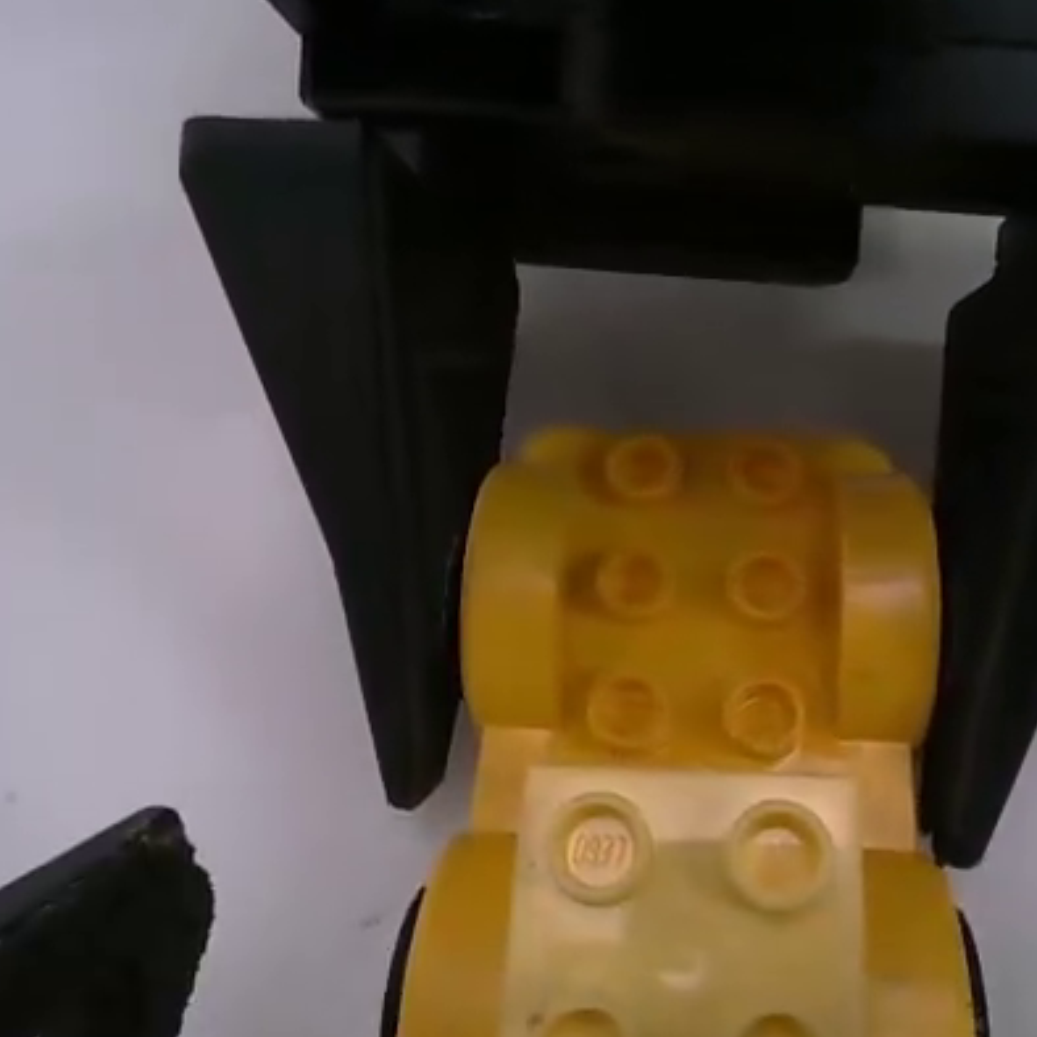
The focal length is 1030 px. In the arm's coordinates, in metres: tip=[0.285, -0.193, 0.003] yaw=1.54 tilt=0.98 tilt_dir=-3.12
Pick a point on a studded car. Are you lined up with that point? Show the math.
Studded car: at (690, 859)
Where the gripper would land if lowered vertically: (670, 870)
Gap right in the image: about 0.002 m
Gap up in the image: about 0.001 m
Image right, in the arm's axes = (cos(yaw), sin(yaw)) = (cos(1.54), sin(1.54)) = (0.031, 1.000)
Image up, in the arm's axes = (-sin(yaw), cos(yaw)) = (-1.000, 0.031)
Move = gap right * image right + gap up * image up = 0.002 * (0.031, 1.000) + 0.001 * (-1.000, 0.031) = (-0.001, 0.002) m
New position = tip + move = (0.285, -0.193) + (-0.001, 0.002) = (0.284, -0.191) m
Length of the move = sqrt((-0.001)^2 + 0.002^2) = 0.002 m
Lined up (within 0.02 m)? 0.002 < 0.02, so yes
